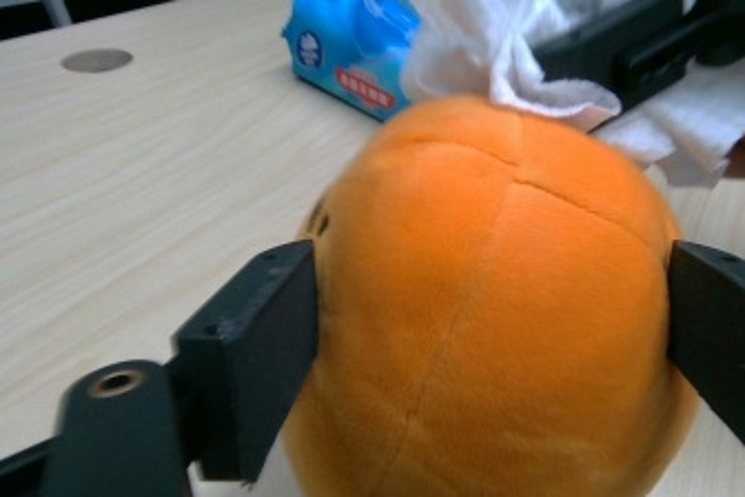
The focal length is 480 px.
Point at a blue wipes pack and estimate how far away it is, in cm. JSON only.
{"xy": [349, 38], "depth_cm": 32.9}
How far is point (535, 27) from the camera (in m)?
0.10
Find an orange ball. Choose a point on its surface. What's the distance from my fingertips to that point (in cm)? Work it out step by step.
Where the fingertips would meet: pixel (491, 265), depth ~ 11.2 cm
Orange ball: pixel (499, 305), depth ~ 7.9 cm
Ahead = object depth - fingertip depth = 7.9 - 11.2 = -3.3 cm
Right of the fingertips ~ -0.2 cm
Down from the fingertips ~ 0.5 cm
Total distance = sqrt(ahead**2 + right**2 + down**2) = sqrt((-3.3)**2 + (-0.2)**2 + 0.5**2) = 3.3 cm
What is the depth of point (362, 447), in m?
0.08
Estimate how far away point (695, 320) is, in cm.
8.6
